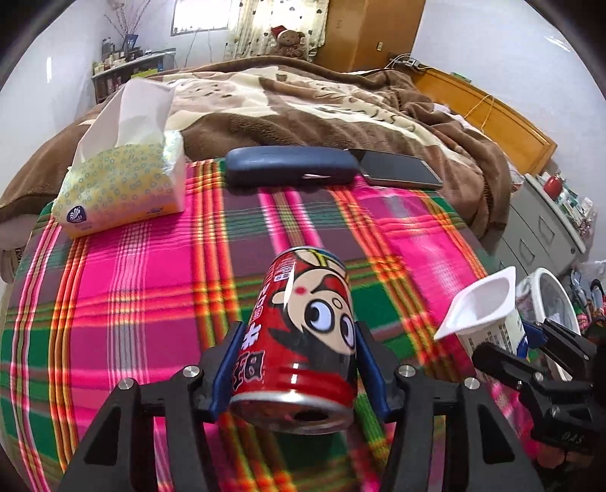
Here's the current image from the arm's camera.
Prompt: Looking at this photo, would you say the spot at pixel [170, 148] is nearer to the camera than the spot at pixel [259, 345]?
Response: Nope

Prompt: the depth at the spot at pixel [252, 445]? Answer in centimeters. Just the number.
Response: 9.9

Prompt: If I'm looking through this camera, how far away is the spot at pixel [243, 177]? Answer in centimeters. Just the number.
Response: 21.2

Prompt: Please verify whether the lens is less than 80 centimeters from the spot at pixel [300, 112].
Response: Yep

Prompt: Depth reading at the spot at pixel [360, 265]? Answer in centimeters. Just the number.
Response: 18.6

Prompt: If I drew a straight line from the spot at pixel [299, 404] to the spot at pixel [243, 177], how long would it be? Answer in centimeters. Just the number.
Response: 20.4

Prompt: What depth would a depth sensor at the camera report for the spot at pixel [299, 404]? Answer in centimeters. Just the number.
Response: 6.8

